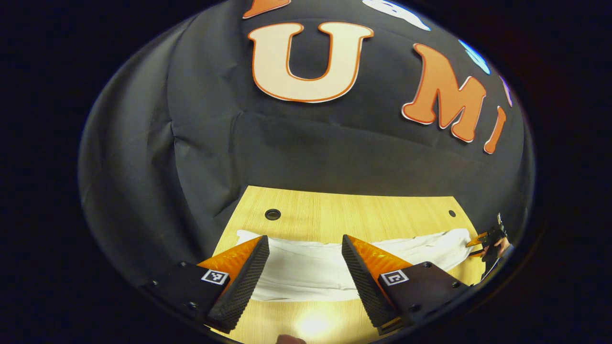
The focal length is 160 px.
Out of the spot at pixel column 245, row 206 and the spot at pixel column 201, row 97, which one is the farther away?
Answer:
The spot at pixel column 245, row 206 lies farther out.
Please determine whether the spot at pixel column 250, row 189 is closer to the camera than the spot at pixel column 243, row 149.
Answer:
No
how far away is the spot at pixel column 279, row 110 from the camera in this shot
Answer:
37.4 centimetres from the camera.
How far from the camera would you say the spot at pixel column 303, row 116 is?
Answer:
About 38.0 centimetres from the camera.
